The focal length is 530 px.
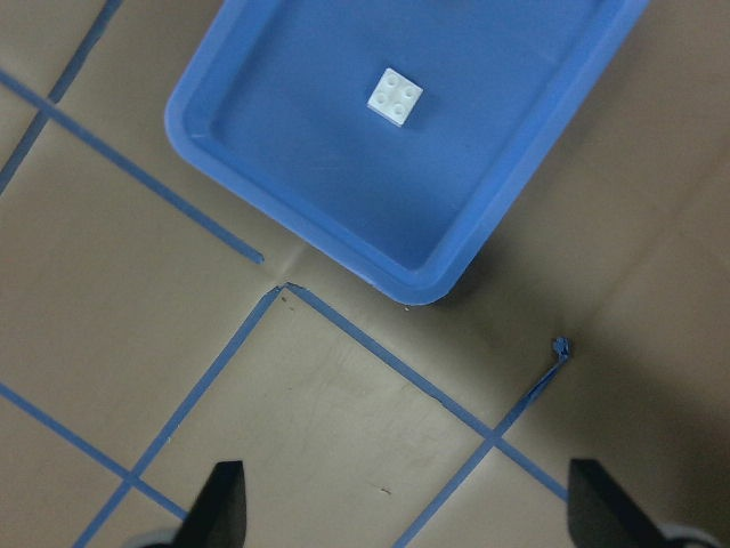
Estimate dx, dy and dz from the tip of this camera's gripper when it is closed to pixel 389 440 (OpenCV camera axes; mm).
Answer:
(7, 93, 325)

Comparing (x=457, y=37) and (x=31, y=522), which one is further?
(x=31, y=522)

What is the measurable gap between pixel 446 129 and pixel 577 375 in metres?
0.246

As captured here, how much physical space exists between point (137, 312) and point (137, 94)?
0.609 ft

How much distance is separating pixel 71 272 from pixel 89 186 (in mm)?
77

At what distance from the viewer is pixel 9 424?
0.485 meters

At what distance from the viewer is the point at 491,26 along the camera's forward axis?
428mm

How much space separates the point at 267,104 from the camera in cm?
43.8

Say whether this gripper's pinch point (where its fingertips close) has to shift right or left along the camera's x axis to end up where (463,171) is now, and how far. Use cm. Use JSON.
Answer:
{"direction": "right", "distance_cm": 6.8}

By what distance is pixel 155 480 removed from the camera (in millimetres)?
493

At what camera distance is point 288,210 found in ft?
1.386

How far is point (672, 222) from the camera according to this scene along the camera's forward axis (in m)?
0.453

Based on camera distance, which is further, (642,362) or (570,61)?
(642,362)

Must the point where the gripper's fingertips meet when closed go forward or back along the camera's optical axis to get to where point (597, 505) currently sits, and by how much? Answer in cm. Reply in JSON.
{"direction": "back", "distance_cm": 3.4}

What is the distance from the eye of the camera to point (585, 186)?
0.448 metres

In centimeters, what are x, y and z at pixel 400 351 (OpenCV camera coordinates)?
(2.9, 6.7, 47.2)

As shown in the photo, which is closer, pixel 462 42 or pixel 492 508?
pixel 462 42

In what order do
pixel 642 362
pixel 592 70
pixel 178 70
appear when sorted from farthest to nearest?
pixel 642 362 > pixel 178 70 > pixel 592 70

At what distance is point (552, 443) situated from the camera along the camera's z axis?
0.485m

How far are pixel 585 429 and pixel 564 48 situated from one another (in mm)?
332

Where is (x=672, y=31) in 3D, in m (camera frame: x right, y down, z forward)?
(0.247, -0.199, 0.428)

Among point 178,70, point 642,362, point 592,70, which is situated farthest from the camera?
point 642,362

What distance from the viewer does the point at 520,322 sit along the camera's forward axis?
1.533ft

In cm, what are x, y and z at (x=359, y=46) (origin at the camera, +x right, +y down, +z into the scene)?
(-0.7, -18.7, 43.0)

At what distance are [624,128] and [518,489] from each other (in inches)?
13.13

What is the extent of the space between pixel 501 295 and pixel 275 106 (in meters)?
0.250

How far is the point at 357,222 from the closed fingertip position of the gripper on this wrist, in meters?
0.312
